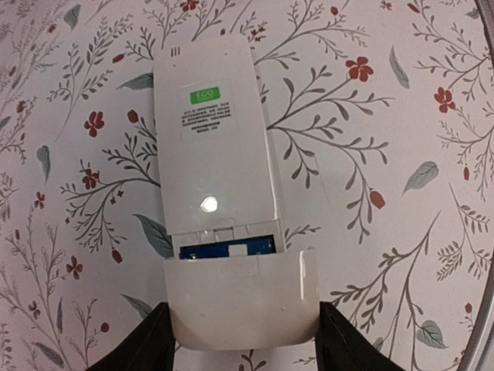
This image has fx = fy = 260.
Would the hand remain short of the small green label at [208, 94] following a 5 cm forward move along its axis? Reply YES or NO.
YES
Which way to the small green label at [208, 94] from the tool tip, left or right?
left
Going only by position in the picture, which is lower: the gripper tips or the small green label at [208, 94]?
the gripper tips
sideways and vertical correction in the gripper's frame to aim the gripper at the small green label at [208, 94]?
left: 1.8 cm; up: 7.3 cm
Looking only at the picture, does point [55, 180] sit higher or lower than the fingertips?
higher
